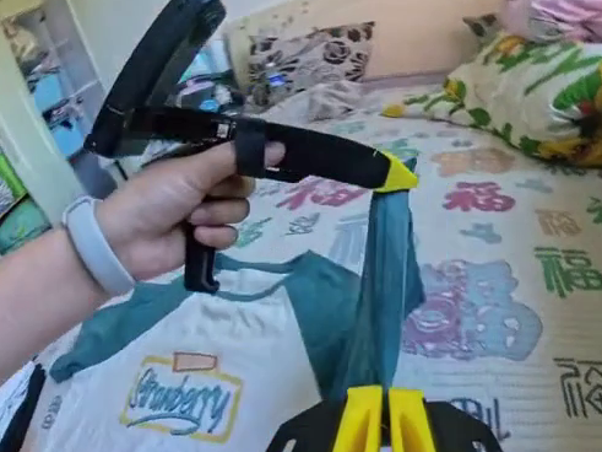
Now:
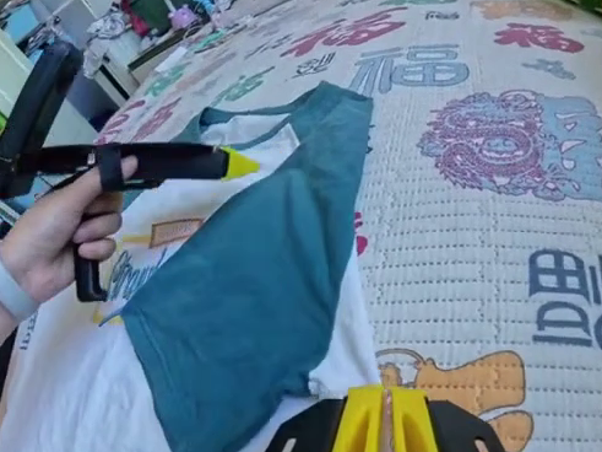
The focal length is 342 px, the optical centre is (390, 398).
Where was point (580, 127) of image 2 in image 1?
[495, 292]
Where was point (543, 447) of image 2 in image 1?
out of view
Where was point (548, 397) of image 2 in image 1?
out of view
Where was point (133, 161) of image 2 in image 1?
moved
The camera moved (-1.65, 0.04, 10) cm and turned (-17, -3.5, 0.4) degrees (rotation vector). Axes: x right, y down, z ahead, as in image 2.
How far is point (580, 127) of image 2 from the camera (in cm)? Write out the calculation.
Match in image 1: (495, 292)
Lens distortion: too large to triangulate
Estimated depth ≈ 19.9 cm
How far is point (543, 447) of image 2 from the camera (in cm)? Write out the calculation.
Match in image 1: out of view, so can't triangulate
Estimated depth ≈ 15.2 cm
